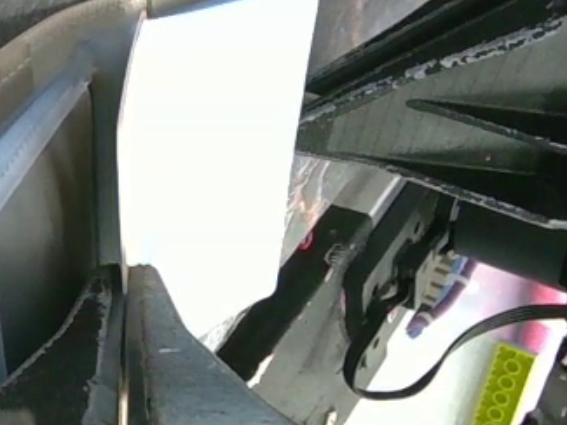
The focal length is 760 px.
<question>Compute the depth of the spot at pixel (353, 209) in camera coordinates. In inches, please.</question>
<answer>About 12.9 in from the camera.</answer>
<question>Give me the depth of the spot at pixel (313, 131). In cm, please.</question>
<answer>Close to 21.7 cm.</answer>
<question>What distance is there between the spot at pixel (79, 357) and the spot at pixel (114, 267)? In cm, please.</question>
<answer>The distance is about 5.4 cm.</answer>
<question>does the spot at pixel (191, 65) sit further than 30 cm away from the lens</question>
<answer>No</answer>
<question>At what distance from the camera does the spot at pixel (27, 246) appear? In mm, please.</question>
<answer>It's 134 mm away.</answer>
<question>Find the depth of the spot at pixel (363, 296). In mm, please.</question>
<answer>It's about 328 mm away.</answer>
